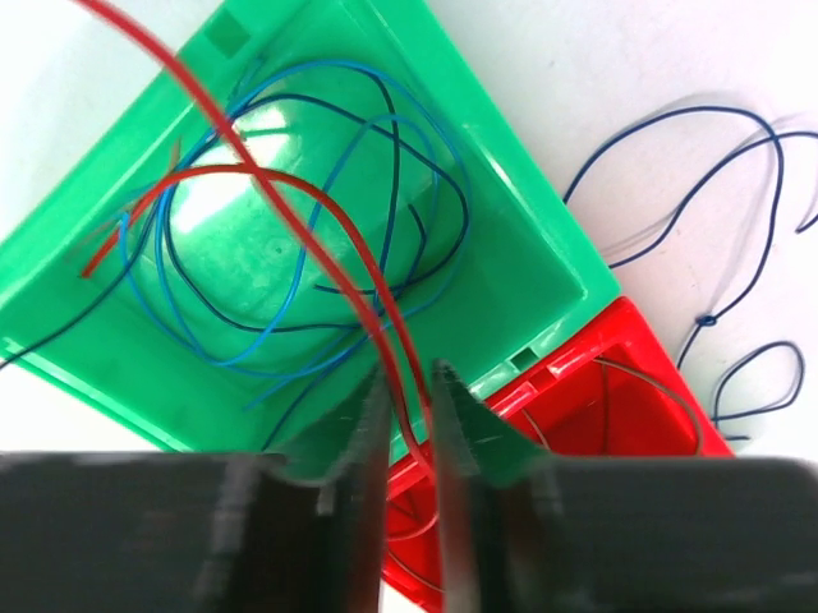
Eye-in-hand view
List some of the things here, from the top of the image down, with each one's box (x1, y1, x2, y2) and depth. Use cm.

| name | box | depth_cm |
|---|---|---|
| green plastic bin | [0, 0, 620, 451] | 16.7 |
| red plastic bin | [383, 298, 732, 612] | 25.9 |

